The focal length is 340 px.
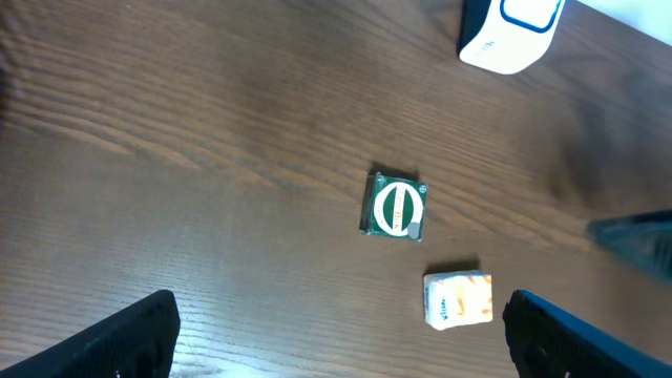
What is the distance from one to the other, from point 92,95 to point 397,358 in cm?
40.4

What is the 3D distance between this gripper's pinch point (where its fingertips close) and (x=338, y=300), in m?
0.279

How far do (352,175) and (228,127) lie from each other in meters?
0.137

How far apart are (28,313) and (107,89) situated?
0.205 metres

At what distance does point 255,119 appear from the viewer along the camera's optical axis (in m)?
0.347

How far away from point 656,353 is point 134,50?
2.505 ft

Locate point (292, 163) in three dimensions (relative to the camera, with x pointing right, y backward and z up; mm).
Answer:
(-48, -355, 28)

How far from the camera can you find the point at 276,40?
14.05 inches

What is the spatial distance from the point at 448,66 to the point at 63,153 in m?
0.412

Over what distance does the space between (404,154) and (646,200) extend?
1.303 feet

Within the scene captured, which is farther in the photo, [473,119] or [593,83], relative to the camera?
[593,83]

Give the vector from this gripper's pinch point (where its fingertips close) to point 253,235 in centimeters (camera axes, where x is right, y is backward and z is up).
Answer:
(-8.4, -24.5, -1.2)

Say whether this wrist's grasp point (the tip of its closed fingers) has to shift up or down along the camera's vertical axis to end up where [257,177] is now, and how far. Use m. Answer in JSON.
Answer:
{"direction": "up", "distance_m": 0.046}

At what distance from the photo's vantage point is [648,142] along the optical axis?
19.90 inches

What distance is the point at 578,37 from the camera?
1.563 feet

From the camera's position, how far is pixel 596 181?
473 millimetres

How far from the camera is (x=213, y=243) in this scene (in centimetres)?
33.0

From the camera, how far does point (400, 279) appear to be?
382 millimetres

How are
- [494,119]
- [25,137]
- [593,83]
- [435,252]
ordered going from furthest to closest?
[593,83] → [494,119] → [435,252] → [25,137]

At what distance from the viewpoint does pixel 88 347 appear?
0.222 ft

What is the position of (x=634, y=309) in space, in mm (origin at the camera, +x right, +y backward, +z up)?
(420, -480, -169)

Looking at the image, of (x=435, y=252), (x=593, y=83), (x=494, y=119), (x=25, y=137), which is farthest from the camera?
(x=593, y=83)

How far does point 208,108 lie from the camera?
335 mm

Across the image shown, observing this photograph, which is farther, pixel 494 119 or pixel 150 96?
pixel 494 119

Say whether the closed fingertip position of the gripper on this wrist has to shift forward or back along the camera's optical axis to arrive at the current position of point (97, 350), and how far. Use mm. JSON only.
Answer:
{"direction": "back", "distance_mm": 26}

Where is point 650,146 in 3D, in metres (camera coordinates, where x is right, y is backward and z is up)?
(0.467, -0.506, 0.066)
